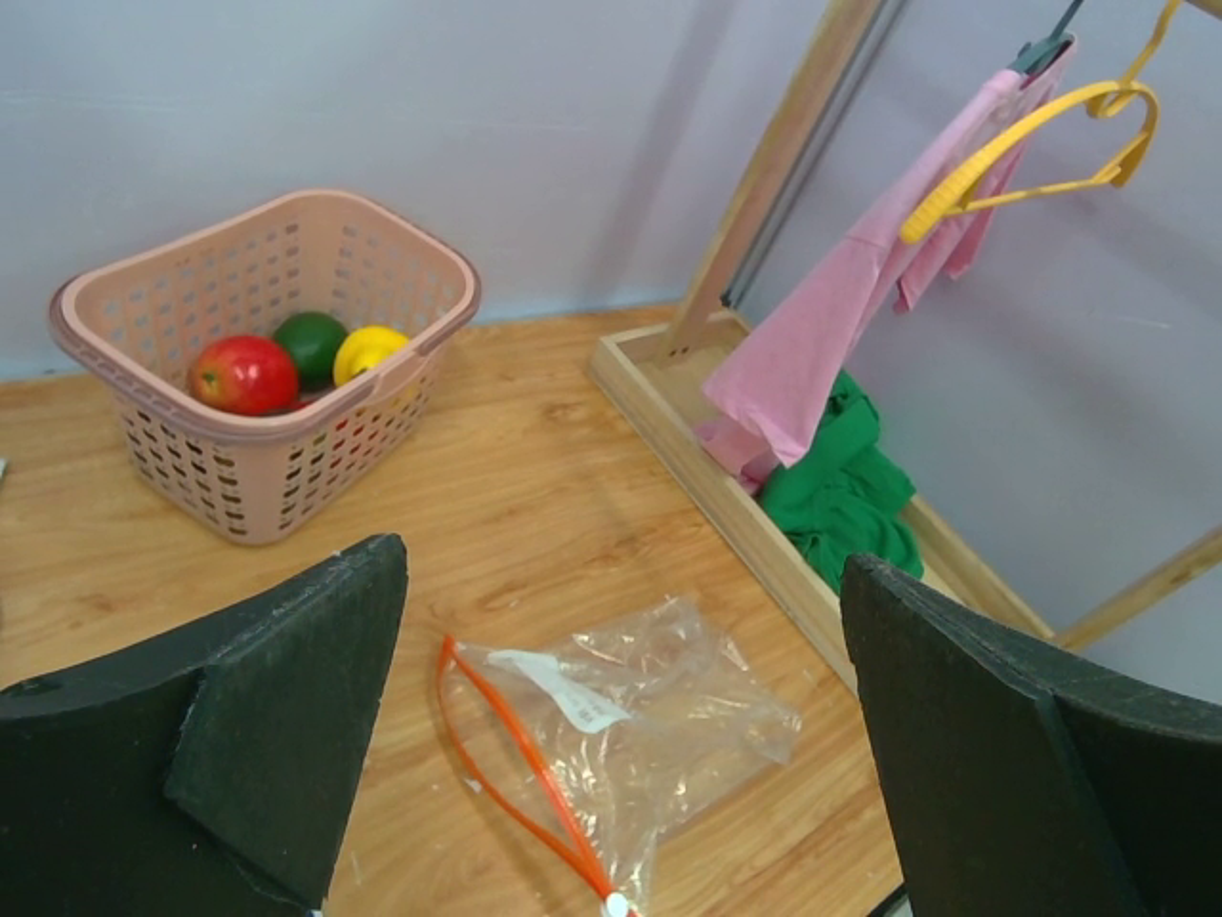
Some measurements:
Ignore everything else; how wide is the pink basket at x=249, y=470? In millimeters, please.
299
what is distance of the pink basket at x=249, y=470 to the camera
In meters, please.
0.517
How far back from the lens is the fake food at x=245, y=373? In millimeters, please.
621
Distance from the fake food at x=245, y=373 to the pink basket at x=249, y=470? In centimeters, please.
14.3
